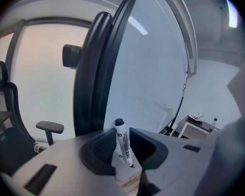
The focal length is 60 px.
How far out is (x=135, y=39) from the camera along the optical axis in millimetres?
84

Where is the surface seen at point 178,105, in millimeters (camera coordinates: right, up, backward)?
(716, -99, -660)

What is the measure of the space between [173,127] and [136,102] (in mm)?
1736

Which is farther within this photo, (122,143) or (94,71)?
(122,143)

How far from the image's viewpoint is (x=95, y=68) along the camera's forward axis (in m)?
0.066

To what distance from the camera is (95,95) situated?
0.079 m

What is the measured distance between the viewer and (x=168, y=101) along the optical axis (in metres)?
0.290

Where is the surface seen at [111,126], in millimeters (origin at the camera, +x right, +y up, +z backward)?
(-19, -52, -109)

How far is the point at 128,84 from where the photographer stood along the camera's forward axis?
0.108 metres

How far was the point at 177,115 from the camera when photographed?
2.721ft

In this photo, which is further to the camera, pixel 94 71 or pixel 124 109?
pixel 124 109

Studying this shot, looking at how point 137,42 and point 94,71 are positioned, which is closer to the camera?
point 94,71

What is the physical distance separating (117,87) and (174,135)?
7.733 feet

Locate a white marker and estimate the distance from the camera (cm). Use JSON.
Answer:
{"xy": [123, 143], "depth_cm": 10.4}

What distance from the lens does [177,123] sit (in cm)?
150.8

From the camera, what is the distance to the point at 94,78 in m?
0.070

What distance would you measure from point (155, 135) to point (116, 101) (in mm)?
76

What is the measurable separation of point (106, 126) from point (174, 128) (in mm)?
1771
